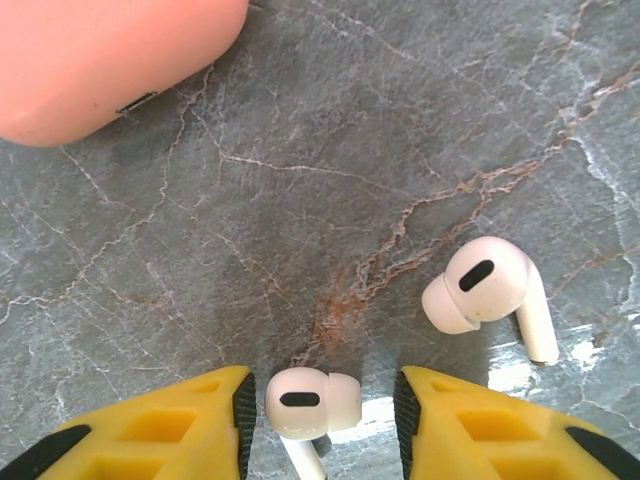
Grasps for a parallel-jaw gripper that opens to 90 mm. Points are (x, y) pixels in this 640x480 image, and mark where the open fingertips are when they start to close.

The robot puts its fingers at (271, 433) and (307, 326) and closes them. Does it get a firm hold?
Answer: Yes

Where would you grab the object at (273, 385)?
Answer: [[297, 451], [342, 327]]

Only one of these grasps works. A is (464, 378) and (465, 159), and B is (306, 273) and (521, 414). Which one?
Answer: A

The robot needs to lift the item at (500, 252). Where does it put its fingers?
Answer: [[396, 235], [541, 325]]

